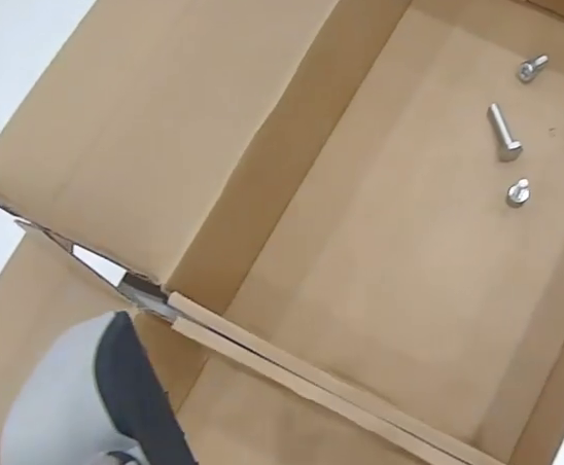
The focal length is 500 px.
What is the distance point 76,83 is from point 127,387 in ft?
1.347

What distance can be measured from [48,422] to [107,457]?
14 millimetres

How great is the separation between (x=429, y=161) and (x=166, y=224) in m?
0.174

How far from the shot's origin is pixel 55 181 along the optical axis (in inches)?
16.99

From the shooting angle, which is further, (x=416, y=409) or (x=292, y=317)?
(x=292, y=317)

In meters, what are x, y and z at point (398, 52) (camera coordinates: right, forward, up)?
(0.084, 0.372, 0.127)

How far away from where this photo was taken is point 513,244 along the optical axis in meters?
0.305

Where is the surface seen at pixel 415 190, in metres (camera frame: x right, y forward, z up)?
(0.088, 0.332, 0.029)

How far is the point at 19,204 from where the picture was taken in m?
0.425

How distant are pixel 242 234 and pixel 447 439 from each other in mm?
171

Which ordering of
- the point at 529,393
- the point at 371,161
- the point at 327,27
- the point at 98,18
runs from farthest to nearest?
the point at 98,18 → the point at 371,161 → the point at 327,27 → the point at 529,393

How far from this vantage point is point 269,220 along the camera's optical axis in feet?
1.094

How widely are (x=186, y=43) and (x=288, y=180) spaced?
16.9 centimetres

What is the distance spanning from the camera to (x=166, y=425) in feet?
0.339

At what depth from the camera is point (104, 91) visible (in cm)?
45.2

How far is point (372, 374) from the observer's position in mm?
293

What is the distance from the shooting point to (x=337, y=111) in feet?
1.162

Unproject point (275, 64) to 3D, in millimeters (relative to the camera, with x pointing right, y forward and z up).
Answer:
(-2, 319, 97)

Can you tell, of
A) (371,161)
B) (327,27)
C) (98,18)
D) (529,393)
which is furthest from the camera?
(98,18)

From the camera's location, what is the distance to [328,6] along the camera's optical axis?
0.316m

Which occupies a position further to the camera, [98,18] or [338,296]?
[98,18]

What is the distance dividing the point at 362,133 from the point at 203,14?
18.1 cm

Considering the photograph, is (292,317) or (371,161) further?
(371,161)
